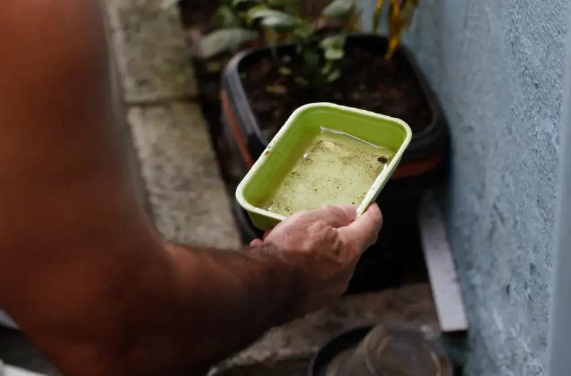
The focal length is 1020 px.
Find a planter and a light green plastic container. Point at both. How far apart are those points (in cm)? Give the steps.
Planter: pixel (402, 181), depth ≈ 123.1 cm
Light green plastic container: pixel (311, 129), depth ≈ 112.7 cm
Offset in the image plane ≈ 12.5 cm
Depth offset = 123.1 - 112.7 = 10.4 cm
Distance = √(offset in the image plane² + depth offset²) = √(12.5² + 10.4²) = 16.3 cm
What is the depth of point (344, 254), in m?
0.967
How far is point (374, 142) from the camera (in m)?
1.120
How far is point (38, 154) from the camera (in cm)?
73.7
